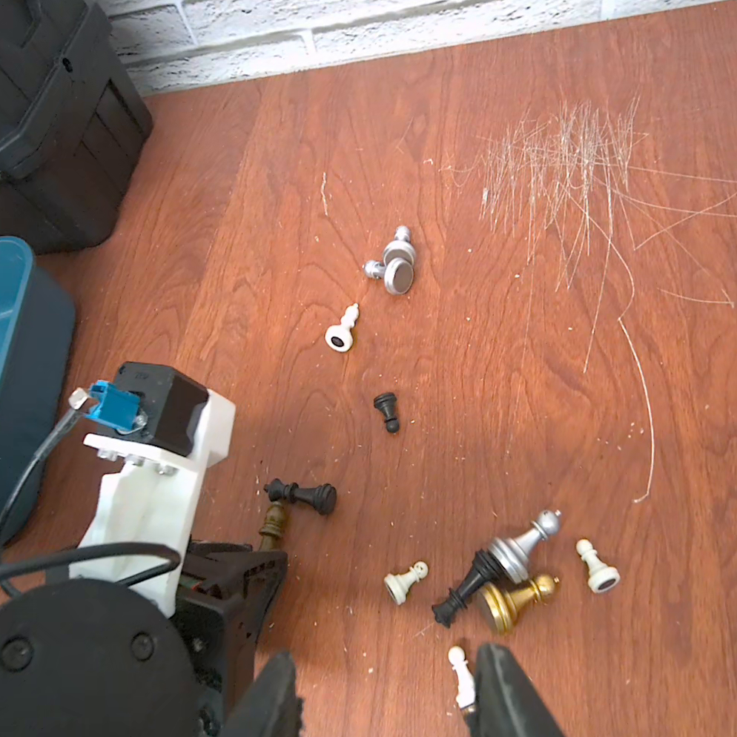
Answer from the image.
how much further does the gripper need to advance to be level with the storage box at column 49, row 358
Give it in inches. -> Looks like 11.8 in.
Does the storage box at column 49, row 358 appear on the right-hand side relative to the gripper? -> no
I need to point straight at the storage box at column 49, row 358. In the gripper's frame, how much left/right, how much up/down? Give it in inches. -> The gripper should go 10.8 in to the left and 2.5 in down.
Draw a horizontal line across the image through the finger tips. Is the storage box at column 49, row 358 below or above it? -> The storage box at column 49, row 358 appears above the finger tips in the image.
